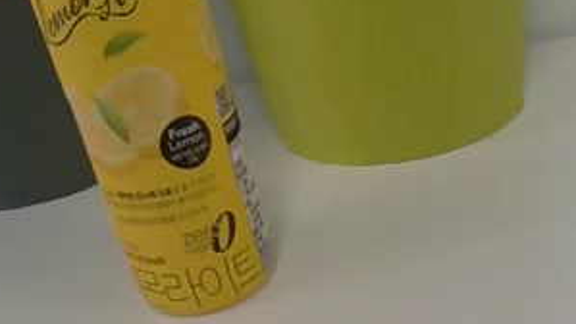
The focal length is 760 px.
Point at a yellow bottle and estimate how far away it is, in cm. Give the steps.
Pixel: (147, 118)
Edges: (55, 67), (210, 15)
Apparent size = √((210 − 55)² + (67 − 15)²) = 163 px
True size ≈ 6.1 cm
Distance from the camera = focal length × true size ÷ apparent size = 760 × 6.1 ÷ 163 = 28.4 cm
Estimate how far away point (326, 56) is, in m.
0.397
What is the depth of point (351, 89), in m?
0.404
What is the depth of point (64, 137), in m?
0.446
